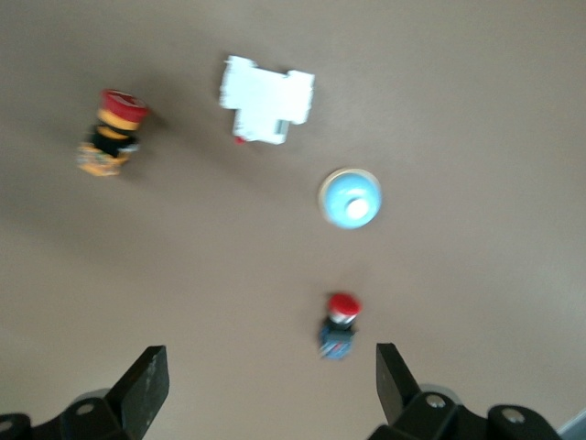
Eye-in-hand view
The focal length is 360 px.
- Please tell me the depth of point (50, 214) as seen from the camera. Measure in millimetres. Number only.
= 372
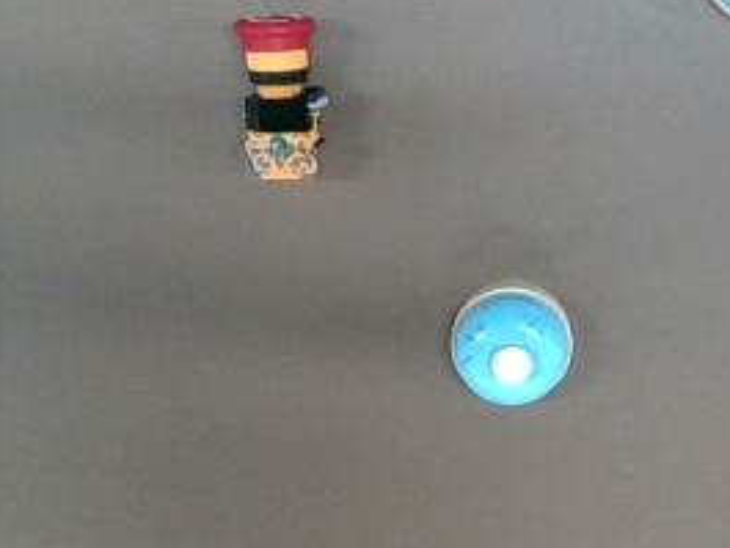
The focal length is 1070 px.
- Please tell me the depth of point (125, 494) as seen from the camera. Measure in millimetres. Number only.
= 625
